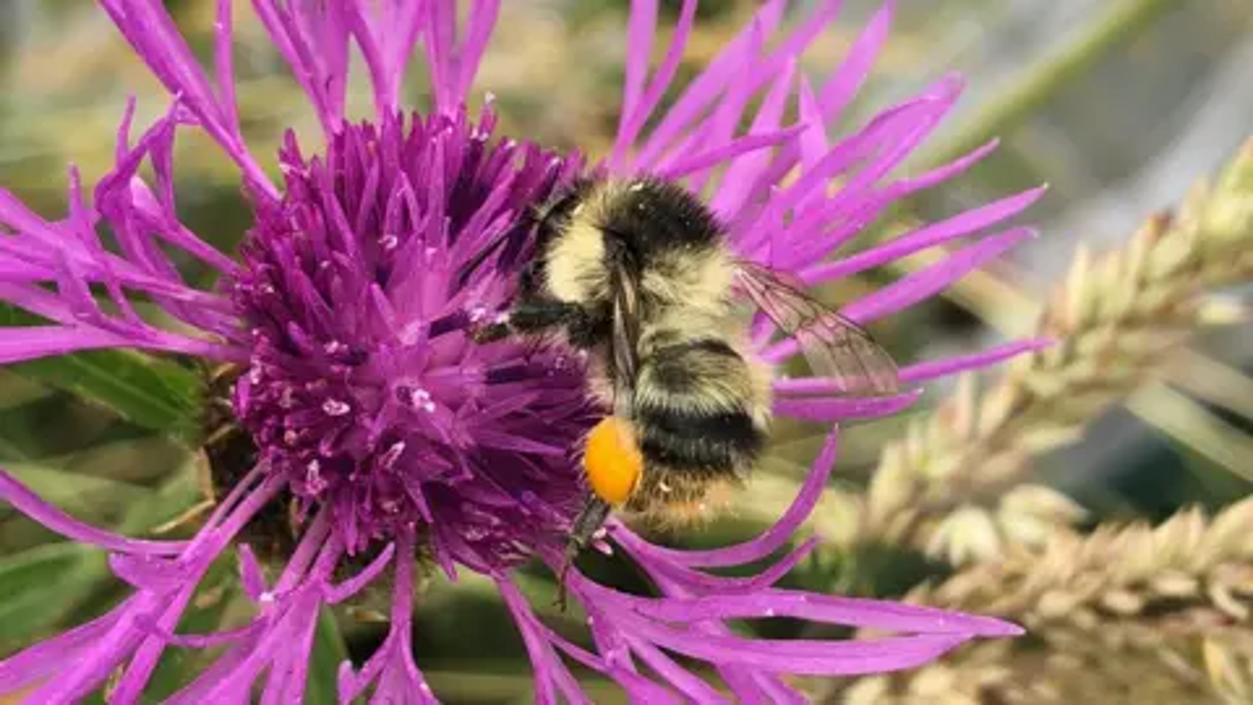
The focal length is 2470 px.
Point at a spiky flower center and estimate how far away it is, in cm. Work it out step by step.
Location: (408, 343)
Endpoints: (361, 124), (450, 562)
Size in the image = √((450 - 361)² + (562 - 124)²) = 447 px
Physical size ≈ 1.8 cm
Distance = focal length × physical size / size in the image = 2470 × 1.8 / 447 = 9.9 cm
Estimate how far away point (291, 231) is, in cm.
10.0
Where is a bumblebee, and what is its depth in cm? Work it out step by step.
Location: (669, 345)
Endpoints: (565, 189), (753, 466)
Size in the image = √((753 - 565)² + (466 - 189)²) = 335 px
Physical size ≈ 1.3 cm
Distance = focal length × physical size / size in the image = 2470 × 1.3 / 335 = 9.6 cm
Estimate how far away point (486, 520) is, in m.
0.100
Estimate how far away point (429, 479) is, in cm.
9.8
